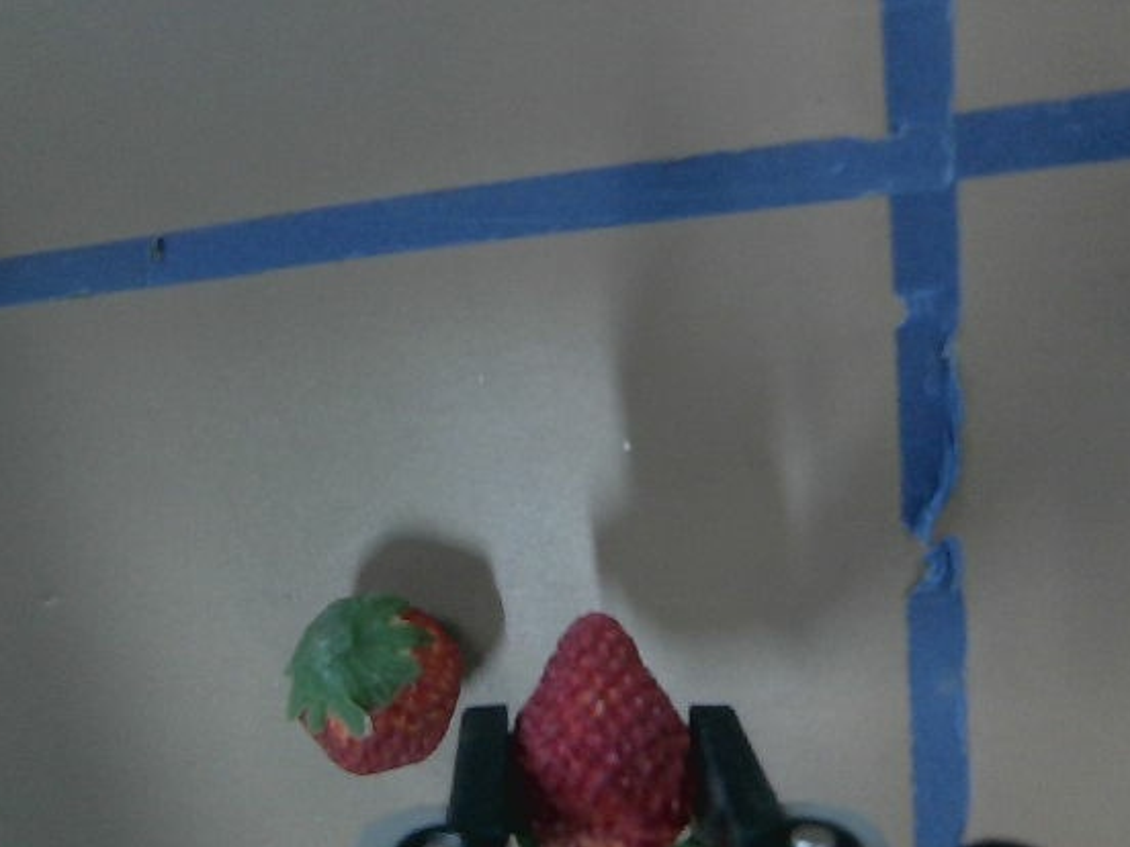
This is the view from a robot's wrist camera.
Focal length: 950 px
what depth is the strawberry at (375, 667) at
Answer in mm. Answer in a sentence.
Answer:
The strawberry at (375, 667) sits 168 millimeters from the camera.
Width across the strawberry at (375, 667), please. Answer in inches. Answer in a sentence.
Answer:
Side to side, the width of the strawberry at (375, 667) is about 1.3 inches.
